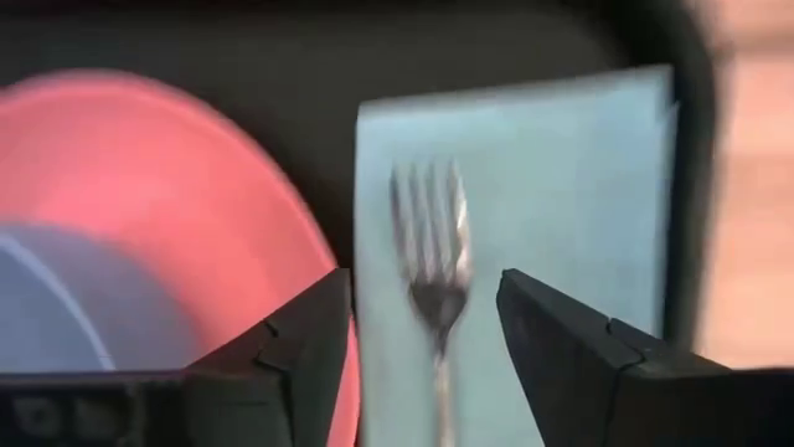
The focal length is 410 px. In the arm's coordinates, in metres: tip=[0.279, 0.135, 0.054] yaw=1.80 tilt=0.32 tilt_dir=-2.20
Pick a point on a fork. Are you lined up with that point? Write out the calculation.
Fork: at (433, 279)
Where the gripper would land: (451, 251)
Gap right in the image: about -0.007 m
Gap up in the image: about -0.012 m
Image right, in the arm's axes = (cos(yaw), sin(yaw)) = (cos(1.80), sin(1.80)) = (-0.227, 0.974)
Image up, in the arm's axes = (-sin(yaw), cos(yaw)) = (-0.974, -0.227)
Move = gap right * image right + gap up * image up = -0.007 * (-0.227, 0.974) + (-0.012) * (-0.974, -0.227) = (0.013, -0.004) m
Target = tip + move = (0.279, 0.135) + (0.013, -0.004) = (0.292, 0.131) m
Length of the move = sqrt(0.013^2 + (-0.004)^2) = 0.014 m
Lined up (within 0.02 m)? 0.014 < 0.02, so yes
